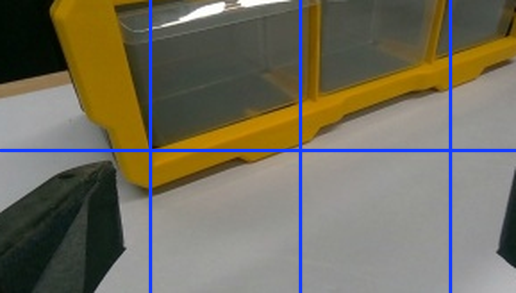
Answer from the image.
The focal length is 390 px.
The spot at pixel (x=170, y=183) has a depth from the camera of 9.8 inches.
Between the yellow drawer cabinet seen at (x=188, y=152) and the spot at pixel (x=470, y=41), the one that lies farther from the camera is the spot at pixel (x=470, y=41).
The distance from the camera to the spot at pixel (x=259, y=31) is 9.2 inches.
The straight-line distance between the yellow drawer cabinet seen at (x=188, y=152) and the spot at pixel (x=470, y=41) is 11.0 inches.
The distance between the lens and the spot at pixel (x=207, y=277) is 7.2 inches.
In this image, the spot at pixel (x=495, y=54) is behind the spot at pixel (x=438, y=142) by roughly 3.1 inches.
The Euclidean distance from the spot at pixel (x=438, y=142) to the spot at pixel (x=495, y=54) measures 5.7 inches.
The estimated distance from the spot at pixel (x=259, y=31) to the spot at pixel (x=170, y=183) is 4.3 inches.
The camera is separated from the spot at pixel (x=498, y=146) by 10.4 inches.
